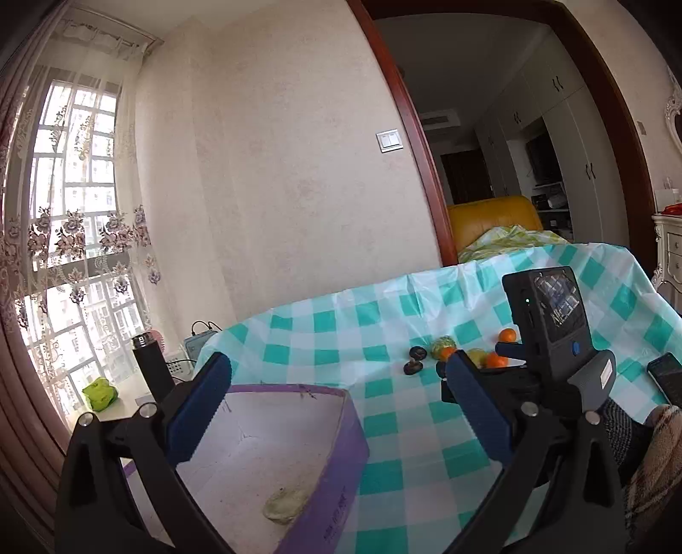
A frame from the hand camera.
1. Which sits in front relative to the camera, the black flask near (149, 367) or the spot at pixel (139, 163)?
The black flask near (149, 367) is closer to the camera.
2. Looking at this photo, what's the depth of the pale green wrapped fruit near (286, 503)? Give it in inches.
Its depth is about 8.9 in.
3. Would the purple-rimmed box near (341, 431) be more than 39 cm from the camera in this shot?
No
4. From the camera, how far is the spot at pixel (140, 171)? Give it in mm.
Somewhere near 885 mm.
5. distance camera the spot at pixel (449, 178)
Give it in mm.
It's about 4244 mm away.
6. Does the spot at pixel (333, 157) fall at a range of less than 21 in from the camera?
No
